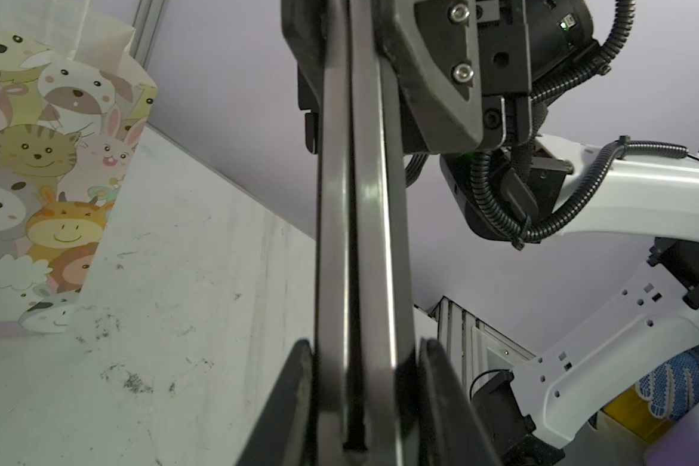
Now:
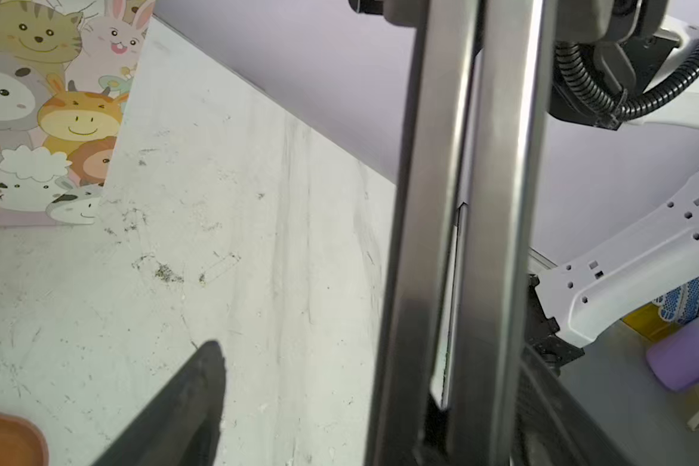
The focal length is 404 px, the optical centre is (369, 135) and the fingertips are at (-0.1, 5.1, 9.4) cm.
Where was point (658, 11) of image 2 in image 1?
[525, 125]
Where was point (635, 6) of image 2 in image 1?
[501, 122]
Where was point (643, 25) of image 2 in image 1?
[518, 138]
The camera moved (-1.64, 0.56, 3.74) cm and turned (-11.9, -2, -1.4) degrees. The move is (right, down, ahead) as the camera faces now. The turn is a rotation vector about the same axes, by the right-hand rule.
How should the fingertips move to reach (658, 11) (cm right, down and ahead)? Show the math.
Same point in image 1: (525, 125)
Lens distortion: small
Corrected for the turn = (525, 125) rotated by (11.9, 2, 1.4) degrees = (547, 43)
Disparity in x = 547 - 658 = -111 px
Pixels from centre = 547 - 369 = 178 px
Depth = (focal length × move right - pixels from centre × move ahead) / disparity = (404 × (-1.64) - 178 × 3.74) / (-111) = (-662.56 - 665.72) / (-111) = -1328.28 / (-111) = 12.0 cm
Right of the camera ≈ 8.7 cm
Down from the camera ≈ -3.5 cm
Offset = (right, down, depth) - fingertips = (8.7, -3.5, 12.0) - (-0.1, 5.1, 9.4) = (8.8, -8.6, 2.6) cm
Would closing now pinch that exact spot? no
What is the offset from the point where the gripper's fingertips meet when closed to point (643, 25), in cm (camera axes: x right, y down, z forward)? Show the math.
Same point in image 1: (518, 138)
Lens distortion: small
Corrected for the turn = (518, 138) rotated by (11.9, 2, 1.4) degrees = (538, 56)
Disparity in x = 538 - 643 = -105 px
Pixels from centre = 538 - 369 = 169 px
Depth = (focal length × move right - pixels from centre × move ahead) / disparity = (404 × (-1.64) - 169 × 3.74) / (-105) = (-662.56 - 632.06) / (-105) = -1294.62 / (-105) = 12.3 cm
Right of the camera ≈ 8.4 cm
Down from the camera ≈ -3.2 cm
Offset = (right, down, depth) - fingertips = (8.4, -3.2, 12.3) - (-0.1, 5.1, 9.4) = (8.5, -8.3, 2.9) cm
Would closing now pinch that exact spot? no
